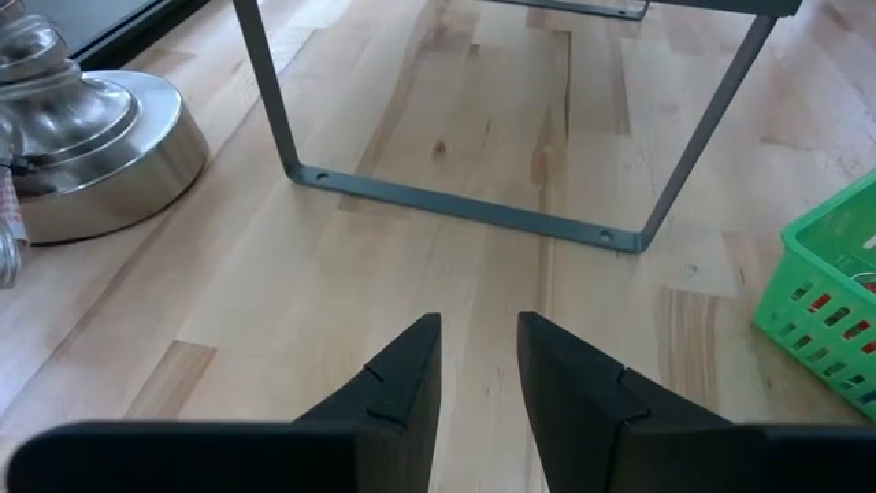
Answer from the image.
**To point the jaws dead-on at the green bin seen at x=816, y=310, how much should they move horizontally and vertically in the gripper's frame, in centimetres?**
Right 14.5 cm, then down 3.0 cm

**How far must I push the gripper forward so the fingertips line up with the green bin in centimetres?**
6.6 cm

